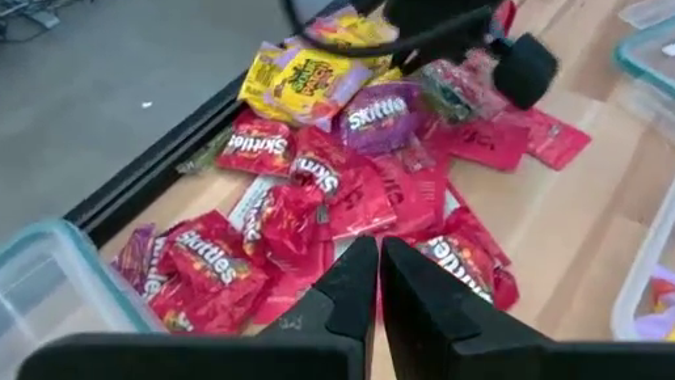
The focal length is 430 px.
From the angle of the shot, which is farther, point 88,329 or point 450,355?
point 88,329

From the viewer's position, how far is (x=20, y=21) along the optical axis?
263.5 centimetres

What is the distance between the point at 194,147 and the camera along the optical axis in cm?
39.1

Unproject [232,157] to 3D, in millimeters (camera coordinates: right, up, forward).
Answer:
(-92, 28, 374)

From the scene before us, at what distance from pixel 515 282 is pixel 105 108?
207.7 cm

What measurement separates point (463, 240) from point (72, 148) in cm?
195.4

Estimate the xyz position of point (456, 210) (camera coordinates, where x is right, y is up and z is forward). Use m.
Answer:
(0.083, -0.014, 0.296)

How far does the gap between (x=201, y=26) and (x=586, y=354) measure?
2470 mm

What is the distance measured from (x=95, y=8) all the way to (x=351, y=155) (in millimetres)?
2865

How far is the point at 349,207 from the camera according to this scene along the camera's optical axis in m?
0.321

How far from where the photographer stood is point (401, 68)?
37.5 centimetres

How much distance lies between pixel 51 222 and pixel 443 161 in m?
0.283

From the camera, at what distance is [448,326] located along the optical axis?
6.2 cm

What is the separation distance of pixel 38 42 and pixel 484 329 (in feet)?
10.018

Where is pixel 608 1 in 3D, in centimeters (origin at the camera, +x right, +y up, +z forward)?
(29.1, 20.2, 44.4)

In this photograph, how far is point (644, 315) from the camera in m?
0.258

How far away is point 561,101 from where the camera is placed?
1.218 ft

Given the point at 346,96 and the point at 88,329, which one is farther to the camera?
the point at 346,96

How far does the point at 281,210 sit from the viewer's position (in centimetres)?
30.9

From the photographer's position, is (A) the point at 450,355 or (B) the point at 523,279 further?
(B) the point at 523,279

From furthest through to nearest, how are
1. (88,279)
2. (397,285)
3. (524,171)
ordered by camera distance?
1. (524,171)
2. (88,279)
3. (397,285)

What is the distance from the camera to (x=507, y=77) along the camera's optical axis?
0.977ft

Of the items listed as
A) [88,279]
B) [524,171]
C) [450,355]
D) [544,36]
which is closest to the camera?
[450,355]
